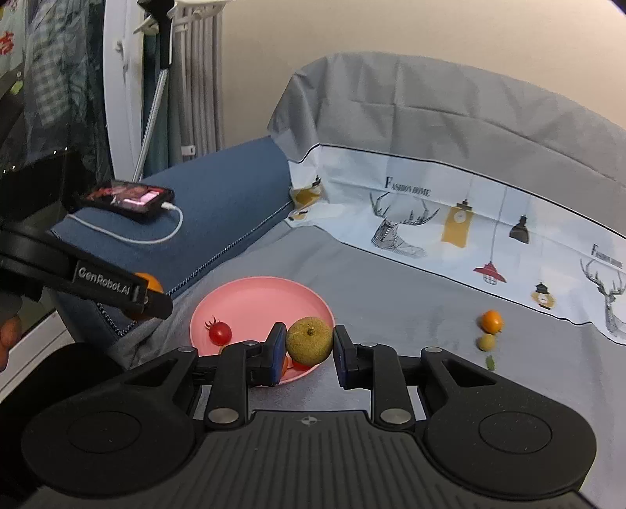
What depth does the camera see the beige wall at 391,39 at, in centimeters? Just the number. 62.7
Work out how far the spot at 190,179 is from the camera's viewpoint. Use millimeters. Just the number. 469
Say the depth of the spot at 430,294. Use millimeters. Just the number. 493
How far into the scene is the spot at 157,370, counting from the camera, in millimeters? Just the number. 77
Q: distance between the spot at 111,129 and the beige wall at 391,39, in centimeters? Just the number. 101.9
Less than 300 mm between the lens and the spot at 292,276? No
